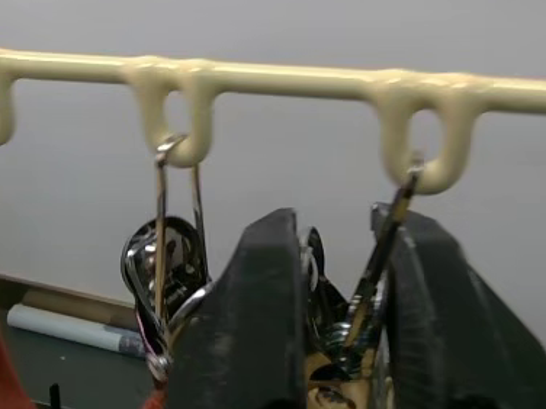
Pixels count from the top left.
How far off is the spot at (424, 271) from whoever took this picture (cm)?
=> about 8 cm
